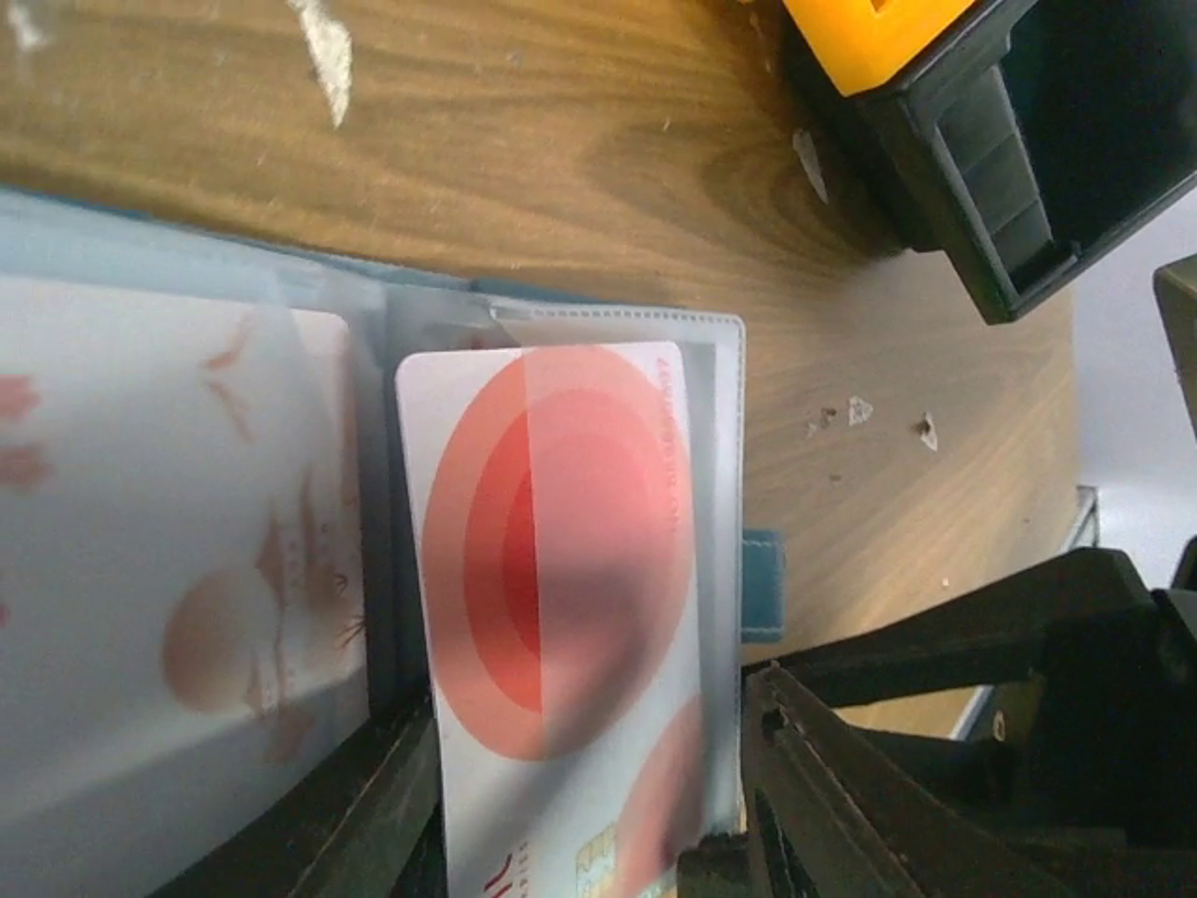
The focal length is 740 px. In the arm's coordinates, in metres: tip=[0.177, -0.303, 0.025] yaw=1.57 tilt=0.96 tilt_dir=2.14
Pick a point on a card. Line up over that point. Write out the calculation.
Card: pixel (547, 453)
Where the gripper would land: (579, 713)
Error right in the image ≈ -0.007 m
Error up in the image ≈ 0.035 m
Image right, in the arm's axes = (cos(yaw), sin(yaw)) = (cos(1.57), sin(1.57)) = (0.001, 1.000)
Image up, in the arm's axes = (-sin(yaw), cos(yaw)) = (-1.000, 0.001)
Move = error right × image right + error up × image up = -0.007 × (0.001, 1.000) + 0.035 × (-1.000, 0.001) = (-0.035, -0.007) m
New position = tip + move = (0.177, -0.303) + (-0.035, -0.007) = (0.142, -0.310) m
Length of the move = √((-0.035)² + (-0.007)²) = 0.036 m
Lined up already (within 0.02 m)? 0.036 ≥ 0.02, so no
